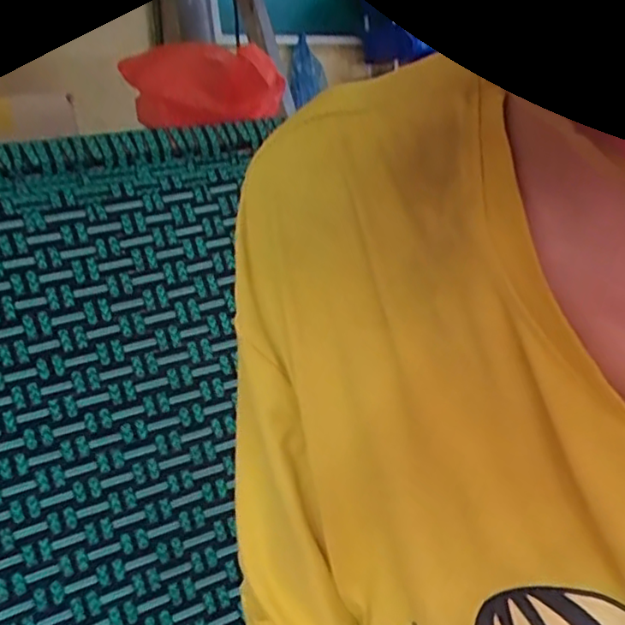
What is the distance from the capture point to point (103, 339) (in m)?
0.663

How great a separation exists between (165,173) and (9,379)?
268 millimetres

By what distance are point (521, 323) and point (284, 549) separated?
18.7 cm

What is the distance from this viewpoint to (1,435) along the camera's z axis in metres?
0.608

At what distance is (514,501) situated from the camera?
0.847ft

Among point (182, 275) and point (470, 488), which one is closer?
point (470, 488)

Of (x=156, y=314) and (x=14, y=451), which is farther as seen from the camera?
(x=156, y=314)

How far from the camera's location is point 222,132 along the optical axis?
0.761 meters

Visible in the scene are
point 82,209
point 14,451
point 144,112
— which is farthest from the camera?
point 144,112

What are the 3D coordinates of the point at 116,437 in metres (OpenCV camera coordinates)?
(-0.191, 0.122, 0.647)

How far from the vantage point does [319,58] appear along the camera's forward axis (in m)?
1.824

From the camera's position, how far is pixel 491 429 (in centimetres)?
25.3

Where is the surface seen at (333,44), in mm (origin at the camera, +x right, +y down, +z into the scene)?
(58, -742, 1847)

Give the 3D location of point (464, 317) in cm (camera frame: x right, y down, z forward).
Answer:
(5.6, 0.2, 24.6)

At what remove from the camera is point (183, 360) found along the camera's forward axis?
69.4 cm

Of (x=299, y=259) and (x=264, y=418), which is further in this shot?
(x=264, y=418)

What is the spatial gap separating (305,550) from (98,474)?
0.361 m

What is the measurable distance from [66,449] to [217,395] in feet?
0.514

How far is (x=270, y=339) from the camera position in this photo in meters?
0.300

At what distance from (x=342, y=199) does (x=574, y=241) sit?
0.318ft

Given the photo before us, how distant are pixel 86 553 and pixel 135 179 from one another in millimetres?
378

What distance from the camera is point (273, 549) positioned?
34.9cm

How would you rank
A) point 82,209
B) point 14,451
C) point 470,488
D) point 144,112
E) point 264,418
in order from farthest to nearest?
point 144,112
point 82,209
point 14,451
point 264,418
point 470,488
